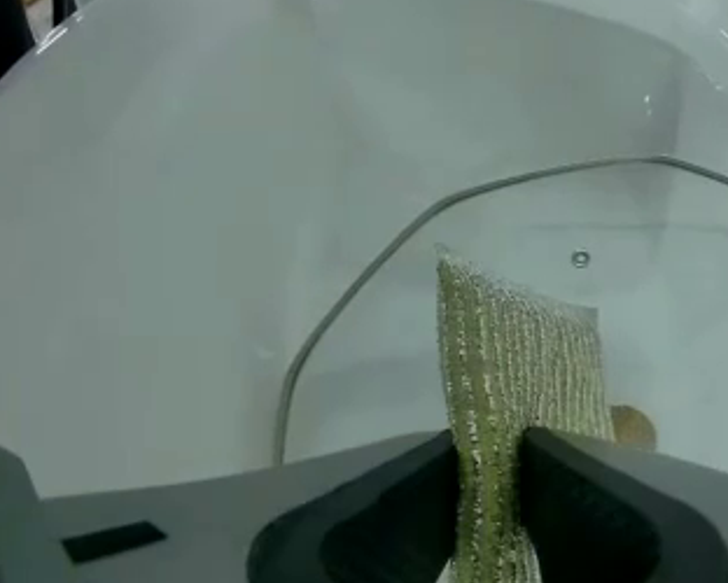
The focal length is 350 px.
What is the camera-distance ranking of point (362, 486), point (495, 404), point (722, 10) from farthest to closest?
point (722, 10) → point (495, 404) → point (362, 486)

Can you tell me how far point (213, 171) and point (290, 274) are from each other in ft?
0.246

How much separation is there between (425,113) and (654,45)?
0.622 feet

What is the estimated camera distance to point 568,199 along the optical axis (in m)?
0.233

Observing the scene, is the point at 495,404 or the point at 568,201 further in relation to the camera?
the point at 568,201

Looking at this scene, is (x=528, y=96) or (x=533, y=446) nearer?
(x=533, y=446)

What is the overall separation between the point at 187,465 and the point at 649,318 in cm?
29.3

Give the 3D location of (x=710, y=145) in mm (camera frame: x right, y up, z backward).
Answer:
(222, 98, -145)

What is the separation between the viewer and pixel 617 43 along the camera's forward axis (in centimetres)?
17.6

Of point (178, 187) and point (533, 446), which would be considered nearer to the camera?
point (533, 446)

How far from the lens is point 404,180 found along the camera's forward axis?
0.249 metres

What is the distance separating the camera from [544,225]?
0.752 feet

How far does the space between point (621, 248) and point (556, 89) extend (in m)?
0.135

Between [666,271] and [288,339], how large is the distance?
0.256 meters

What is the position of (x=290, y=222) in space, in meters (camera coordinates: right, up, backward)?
(-0.047, 0.043, -0.231)

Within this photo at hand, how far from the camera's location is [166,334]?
0.190 meters

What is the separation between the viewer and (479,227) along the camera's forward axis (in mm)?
234

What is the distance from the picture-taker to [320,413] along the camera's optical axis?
0.673ft

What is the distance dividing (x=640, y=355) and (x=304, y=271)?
22.5 centimetres

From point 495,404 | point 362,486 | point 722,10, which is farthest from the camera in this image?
point 722,10

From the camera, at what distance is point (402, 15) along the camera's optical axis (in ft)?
0.665

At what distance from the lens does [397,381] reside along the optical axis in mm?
207

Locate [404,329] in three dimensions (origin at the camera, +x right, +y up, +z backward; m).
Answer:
(0.024, -0.024, -0.217)
